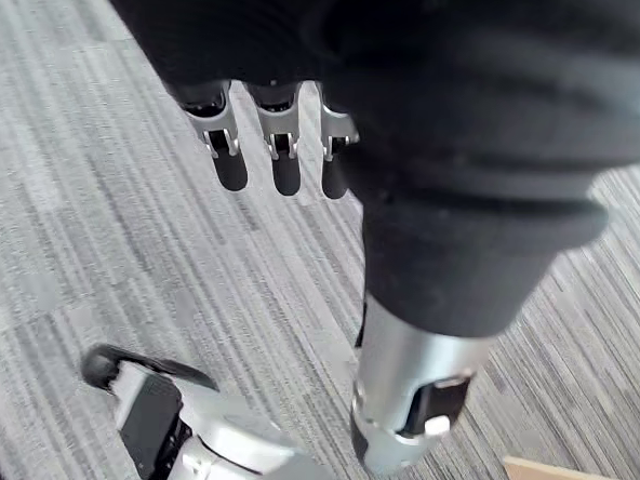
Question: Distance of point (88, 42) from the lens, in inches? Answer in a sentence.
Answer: Point (88, 42) is at a depth of 26.0 in.

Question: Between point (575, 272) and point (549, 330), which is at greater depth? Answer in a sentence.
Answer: Of point (575, 272) and point (549, 330), the camera is farther from point (575, 272).

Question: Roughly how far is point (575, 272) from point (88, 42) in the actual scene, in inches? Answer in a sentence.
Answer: The distance from point (575, 272) to point (88, 42) is 56.3 in.

